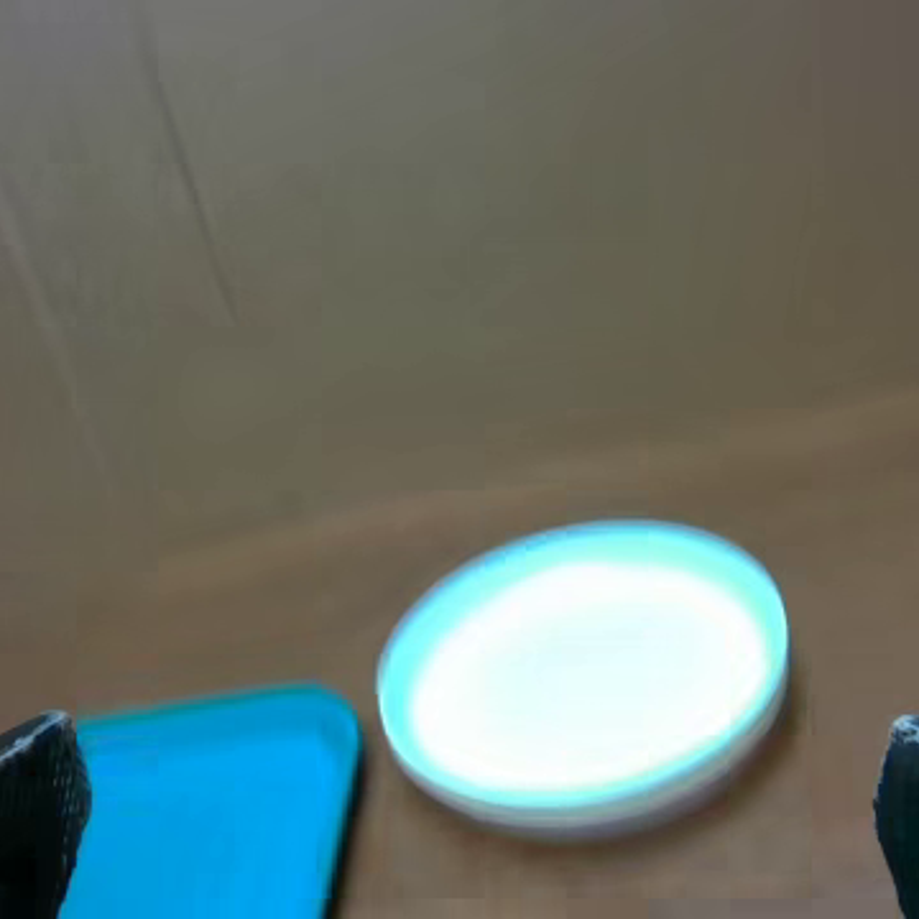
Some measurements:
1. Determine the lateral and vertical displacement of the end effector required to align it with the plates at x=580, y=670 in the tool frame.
5 centimetres right, 18 centimetres down
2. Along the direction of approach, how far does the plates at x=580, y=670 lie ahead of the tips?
Approximately 24 centimetres
